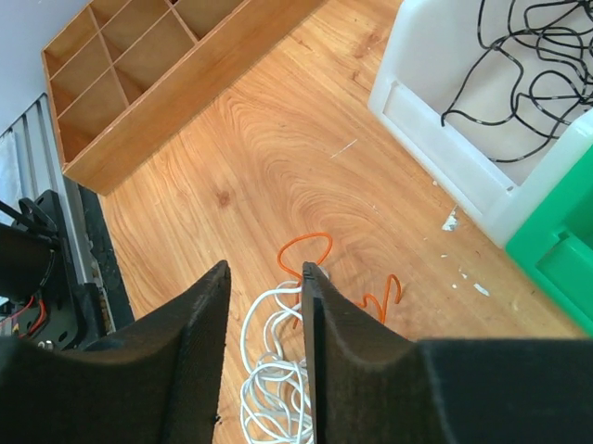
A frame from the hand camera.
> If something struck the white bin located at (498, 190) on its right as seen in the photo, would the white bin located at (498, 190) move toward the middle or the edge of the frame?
the middle
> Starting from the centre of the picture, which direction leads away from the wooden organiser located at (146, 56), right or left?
right
